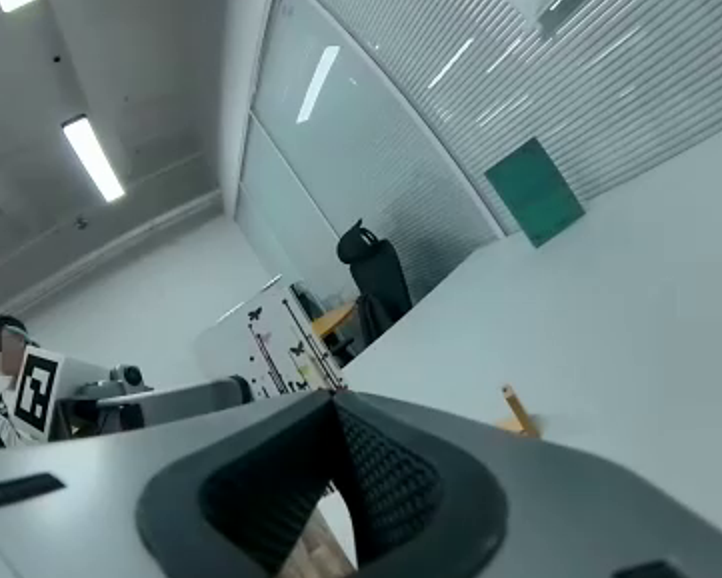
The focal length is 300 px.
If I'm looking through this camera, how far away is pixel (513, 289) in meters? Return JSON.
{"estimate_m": 0.69}
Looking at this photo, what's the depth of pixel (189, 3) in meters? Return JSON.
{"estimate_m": 1.70}
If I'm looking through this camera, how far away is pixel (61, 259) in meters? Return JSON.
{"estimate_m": 3.16}
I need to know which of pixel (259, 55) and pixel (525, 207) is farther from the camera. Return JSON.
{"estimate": "pixel (259, 55)"}
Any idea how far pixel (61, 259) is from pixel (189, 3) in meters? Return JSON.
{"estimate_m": 3.83}
